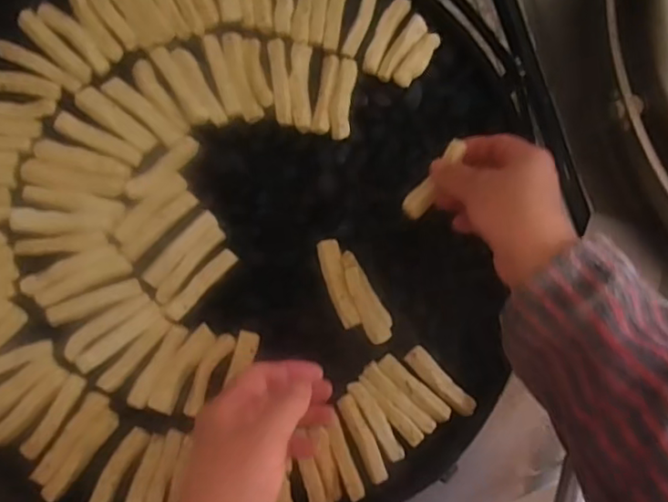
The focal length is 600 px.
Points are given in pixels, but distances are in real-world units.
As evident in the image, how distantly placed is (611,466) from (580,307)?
0.295ft

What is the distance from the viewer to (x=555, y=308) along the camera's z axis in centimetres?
34.8

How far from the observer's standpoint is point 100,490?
0.462m

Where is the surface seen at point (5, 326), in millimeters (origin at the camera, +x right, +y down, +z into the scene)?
(-267, 62, 488)

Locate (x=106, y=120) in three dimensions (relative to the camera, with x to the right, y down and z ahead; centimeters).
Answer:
(-19.5, -11.0, 52.2)

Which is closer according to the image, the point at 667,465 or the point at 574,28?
the point at 667,465

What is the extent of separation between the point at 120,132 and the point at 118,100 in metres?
0.030

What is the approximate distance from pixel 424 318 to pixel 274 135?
0.685 feet

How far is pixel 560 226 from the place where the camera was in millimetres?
374

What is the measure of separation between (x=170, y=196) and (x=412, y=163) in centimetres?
21.4

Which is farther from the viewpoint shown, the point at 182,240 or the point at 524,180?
the point at 182,240

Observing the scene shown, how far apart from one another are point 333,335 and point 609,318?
0.245 m

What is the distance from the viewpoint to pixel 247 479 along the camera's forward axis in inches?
12.45

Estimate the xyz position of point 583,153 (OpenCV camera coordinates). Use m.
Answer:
(0.253, -0.098, 0.605)

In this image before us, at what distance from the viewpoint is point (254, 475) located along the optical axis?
31.9 cm

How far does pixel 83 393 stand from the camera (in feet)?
1.572

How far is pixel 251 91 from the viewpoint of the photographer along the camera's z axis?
536 millimetres

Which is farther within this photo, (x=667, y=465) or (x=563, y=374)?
(x=563, y=374)

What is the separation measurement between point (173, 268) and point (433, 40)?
308 millimetres

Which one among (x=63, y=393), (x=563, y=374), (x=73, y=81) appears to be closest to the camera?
(x=563, y=374)

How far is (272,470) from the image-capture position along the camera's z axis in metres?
0.326

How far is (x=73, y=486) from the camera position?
1.516 feet

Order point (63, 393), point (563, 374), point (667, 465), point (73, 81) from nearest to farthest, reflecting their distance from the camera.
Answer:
point (667, 465), point (563, 374), point (63, 393), point (73, 81)
